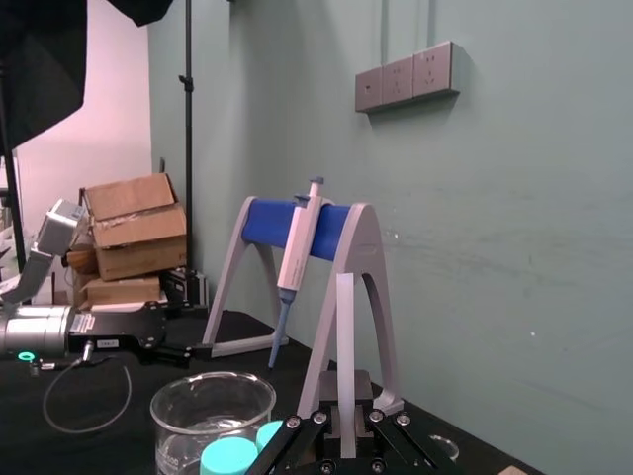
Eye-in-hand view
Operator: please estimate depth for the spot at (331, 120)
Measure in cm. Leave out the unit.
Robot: 105.4
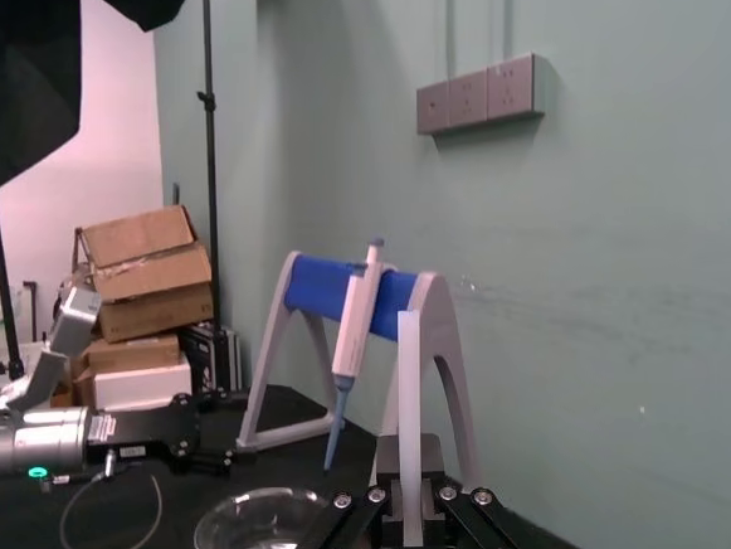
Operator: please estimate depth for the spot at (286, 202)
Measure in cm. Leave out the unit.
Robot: 148.4
